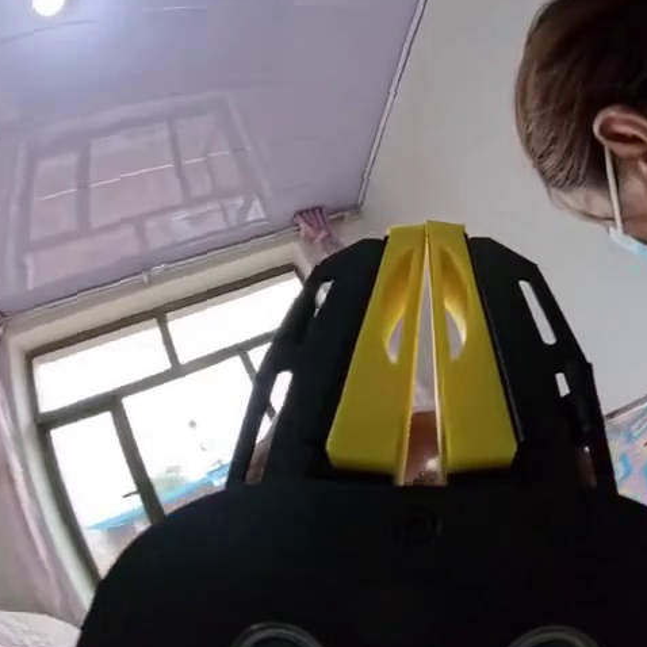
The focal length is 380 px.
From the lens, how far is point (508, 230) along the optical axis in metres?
1.801

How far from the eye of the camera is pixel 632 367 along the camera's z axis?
142.8cm

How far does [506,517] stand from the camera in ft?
0.169

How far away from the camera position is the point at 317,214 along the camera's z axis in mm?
3013

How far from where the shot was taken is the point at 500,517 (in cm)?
5.2

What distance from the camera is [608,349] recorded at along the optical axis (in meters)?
1.522

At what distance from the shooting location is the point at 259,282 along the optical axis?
3276mm

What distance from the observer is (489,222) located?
1.916 m

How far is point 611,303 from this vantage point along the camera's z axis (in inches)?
55.33
